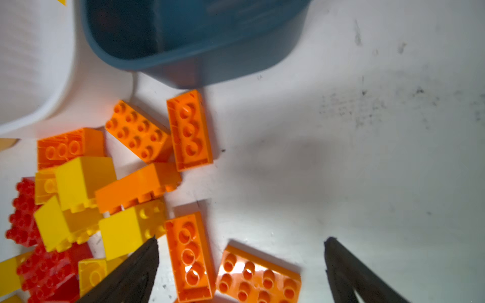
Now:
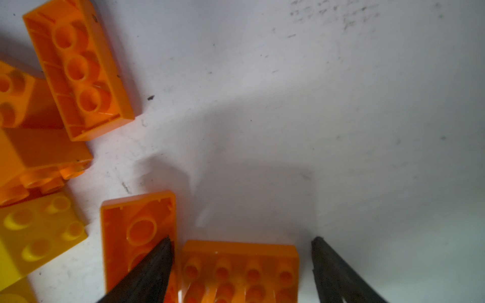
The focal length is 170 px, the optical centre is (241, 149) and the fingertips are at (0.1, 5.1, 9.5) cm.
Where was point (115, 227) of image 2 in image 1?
[186, 227]
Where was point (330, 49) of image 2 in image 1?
[345, 138]
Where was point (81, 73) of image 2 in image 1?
[189, 133]
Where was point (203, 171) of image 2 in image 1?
[249, 201]
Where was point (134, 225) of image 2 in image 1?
[197, 228]
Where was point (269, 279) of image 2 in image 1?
[277, 290]
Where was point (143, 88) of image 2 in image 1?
[220, 144]
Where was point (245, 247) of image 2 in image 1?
[265, 263]
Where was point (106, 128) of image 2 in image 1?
[196, 166]
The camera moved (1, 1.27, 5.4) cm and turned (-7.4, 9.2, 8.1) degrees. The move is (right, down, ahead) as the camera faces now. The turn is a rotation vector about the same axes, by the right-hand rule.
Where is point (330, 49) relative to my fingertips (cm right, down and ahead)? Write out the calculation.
Same point in image 1: (345, 138)
Lens distortion: small, but non-square pixels can throw off triangulation
Depth by eye ≈ 9.0 cm
Right of the camera ≈ 4.7 cm
Down from the camera ≈ -4.9 cm
Offset = (right, down, depth) − fingertips = (4.7, -4.9, 9.0) − (0.1, 5.1, 9.5) = (4.6, -10.0, -0.5) cm
Is that point where the fingertips would close? no
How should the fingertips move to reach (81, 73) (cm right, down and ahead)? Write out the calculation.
Same point in image 1: (189, 133)
Lens distortion: small
With the camera's turn undone = (189, 133) rotated by (7.4, -9.2, -8.1) degrees = (152, 119)
Disparity in x = 152 − 81 = 71 px
Pixels from centre = 152 − 241 = -89 px
Depth = (focal length × move right − pixels from centre × move ahead) ÷ disparity = (170 × 1 − (-89) × 5.4) ÷ 71 = (170 − (-480.6)) ÷ 71 = 650.6 ÷ 71 = 9.2 cm
Right of the camera ≈ -8.6 cm
Down from the camera ≈ -3.8 cm
Offset = (right, down, depth) − fingertips = (-8.6, -3.8, 9.2) − (0.1, 5.1, 9.5) = (-8.7, -8.9, -0.3) cm
Is that point where the fingertips would close? no
